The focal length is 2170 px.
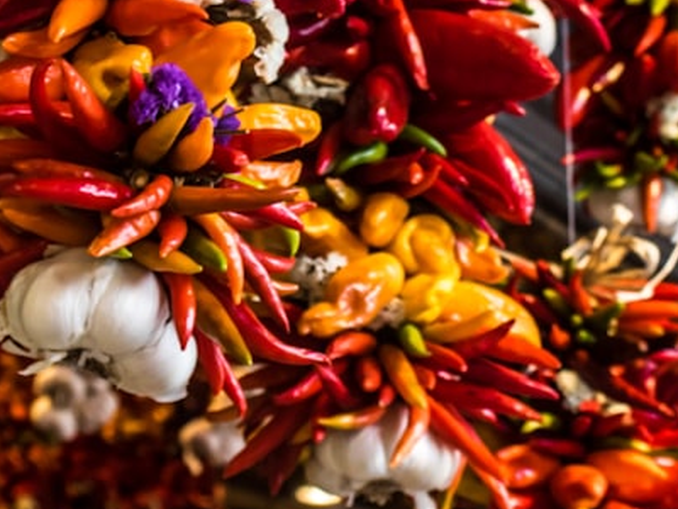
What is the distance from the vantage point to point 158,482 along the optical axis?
4061mm

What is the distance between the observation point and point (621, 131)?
96.5 inches

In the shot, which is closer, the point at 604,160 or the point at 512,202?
the point at 512,202

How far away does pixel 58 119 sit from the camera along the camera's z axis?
1310 millimetres

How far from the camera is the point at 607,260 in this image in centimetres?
221

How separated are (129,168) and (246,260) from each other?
0.10 m

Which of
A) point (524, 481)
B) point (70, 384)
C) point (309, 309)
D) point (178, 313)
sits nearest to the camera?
point (178, 313)

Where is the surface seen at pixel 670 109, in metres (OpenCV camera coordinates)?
(0.36, -0.16, 2.40)

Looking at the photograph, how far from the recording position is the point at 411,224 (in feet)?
5.53

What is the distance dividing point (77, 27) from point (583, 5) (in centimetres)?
74

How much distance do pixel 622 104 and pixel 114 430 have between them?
66.6 inches

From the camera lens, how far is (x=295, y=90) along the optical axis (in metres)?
1.62

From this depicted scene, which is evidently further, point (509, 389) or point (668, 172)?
point (668, 172)

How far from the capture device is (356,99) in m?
1.65

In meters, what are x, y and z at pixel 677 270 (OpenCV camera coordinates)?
(0.59, 0.03, 3.84)

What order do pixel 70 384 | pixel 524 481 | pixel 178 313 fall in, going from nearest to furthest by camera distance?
pixel 178 313, pixel 524 481, pixel 70 384

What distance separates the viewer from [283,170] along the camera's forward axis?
1394 mm

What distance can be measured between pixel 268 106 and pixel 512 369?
43 cm

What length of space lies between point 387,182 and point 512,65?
132 millimetres

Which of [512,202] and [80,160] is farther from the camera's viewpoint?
[512,202]

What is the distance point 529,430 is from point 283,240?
0.72 meters

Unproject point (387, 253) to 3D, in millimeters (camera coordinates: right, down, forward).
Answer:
(37, -1, 1655)

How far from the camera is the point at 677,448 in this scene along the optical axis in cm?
222
